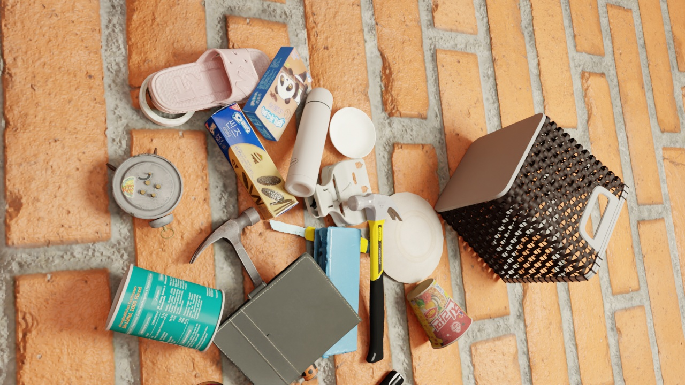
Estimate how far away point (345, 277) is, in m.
0.88
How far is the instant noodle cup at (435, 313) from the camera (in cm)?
98.1
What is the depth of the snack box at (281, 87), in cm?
89.1
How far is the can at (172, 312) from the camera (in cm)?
74.3
